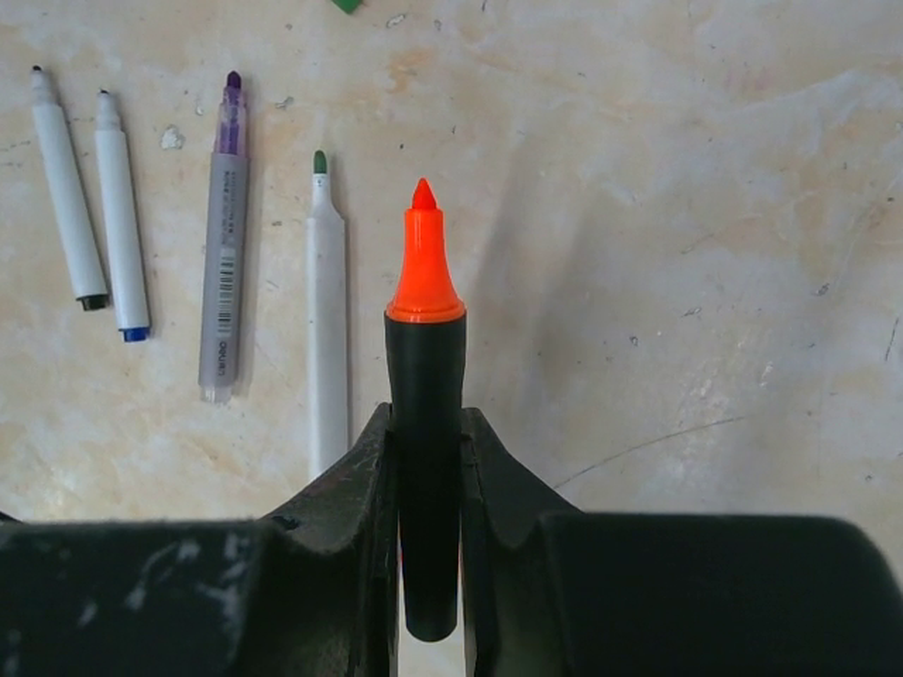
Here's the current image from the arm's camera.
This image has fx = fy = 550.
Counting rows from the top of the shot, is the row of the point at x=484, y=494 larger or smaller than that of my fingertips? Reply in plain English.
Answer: The row number is larger for the point at x=484, y=494.
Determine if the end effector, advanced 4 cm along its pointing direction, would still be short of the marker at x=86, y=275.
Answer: yep
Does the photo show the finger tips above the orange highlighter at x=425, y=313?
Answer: Nope.
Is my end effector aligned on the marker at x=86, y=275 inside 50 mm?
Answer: nope
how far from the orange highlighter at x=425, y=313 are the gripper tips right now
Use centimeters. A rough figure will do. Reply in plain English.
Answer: Right now, the orange highlighter at x=425, y=313 is 5 cm from the gripper tips.
